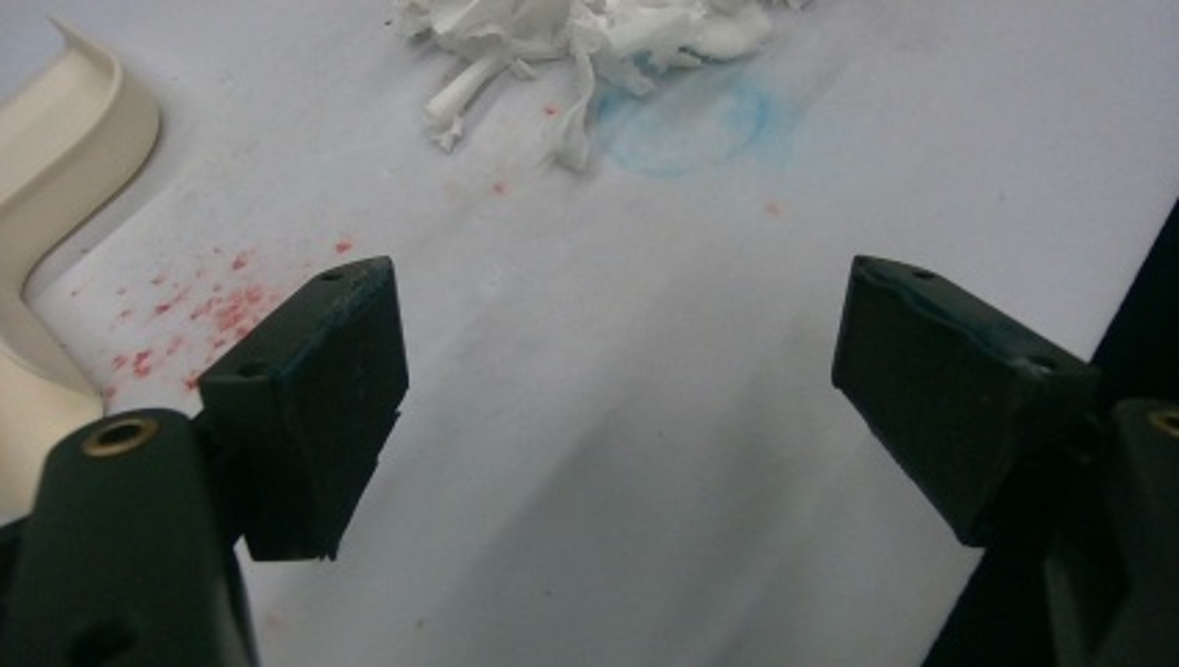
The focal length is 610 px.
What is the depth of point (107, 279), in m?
0.179
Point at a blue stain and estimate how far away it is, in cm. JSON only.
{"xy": [674, 132], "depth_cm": 15.8}
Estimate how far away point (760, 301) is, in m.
0.131
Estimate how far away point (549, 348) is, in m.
0.136
